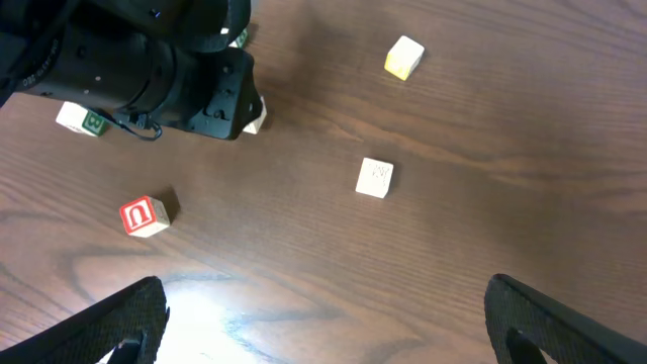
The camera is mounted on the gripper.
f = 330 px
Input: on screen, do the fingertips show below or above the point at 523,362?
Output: above
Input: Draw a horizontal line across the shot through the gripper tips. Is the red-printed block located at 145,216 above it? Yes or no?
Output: yes
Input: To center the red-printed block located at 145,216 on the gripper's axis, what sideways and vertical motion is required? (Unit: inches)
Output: 6.8 left; 3.7 down
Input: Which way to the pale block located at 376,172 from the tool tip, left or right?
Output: right
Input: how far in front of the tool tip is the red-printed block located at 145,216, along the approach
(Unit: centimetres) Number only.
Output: 20.3
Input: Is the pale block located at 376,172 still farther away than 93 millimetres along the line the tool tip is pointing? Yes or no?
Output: yes
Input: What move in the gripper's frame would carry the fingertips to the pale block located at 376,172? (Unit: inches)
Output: 2.1 right; 2.2 down; 9.0 forward
